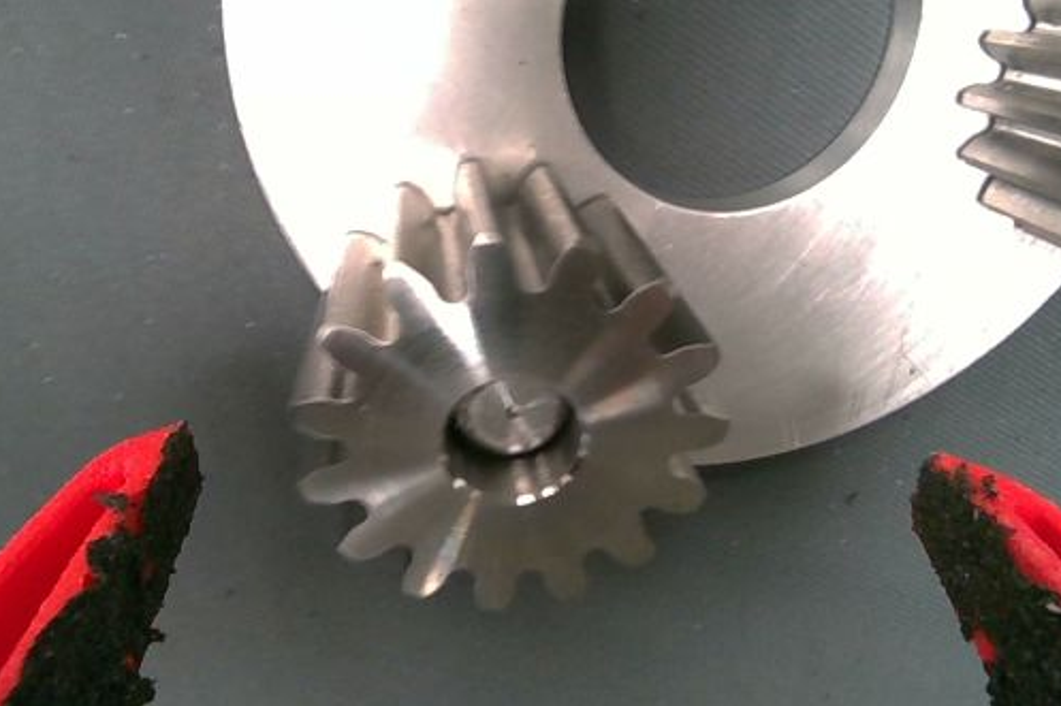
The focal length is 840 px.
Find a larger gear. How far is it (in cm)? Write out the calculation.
Pixel: (504, 376)
Endpoints: (334, 504), (662, 273)
Size in the image = √((662 - 334)² + (504 - 273)²) = 401 px
Physical size ≈ 4.6 cm
Distance = focal length × physical size / size in the image = 840 × 4.6 / 401 = 9.6 cm
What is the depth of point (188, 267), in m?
0.126
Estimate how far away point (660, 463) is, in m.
0.099
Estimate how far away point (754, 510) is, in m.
0.152
